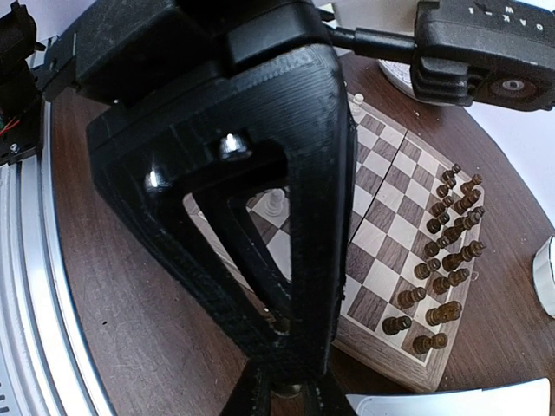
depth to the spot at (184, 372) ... 19.6 cm
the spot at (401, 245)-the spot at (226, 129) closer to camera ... The spot at (226, 129)
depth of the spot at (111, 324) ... 20.0 cm
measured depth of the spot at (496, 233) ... 34.7 cm
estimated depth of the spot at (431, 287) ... 25.3 cm
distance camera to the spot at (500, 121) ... 47.2 cm
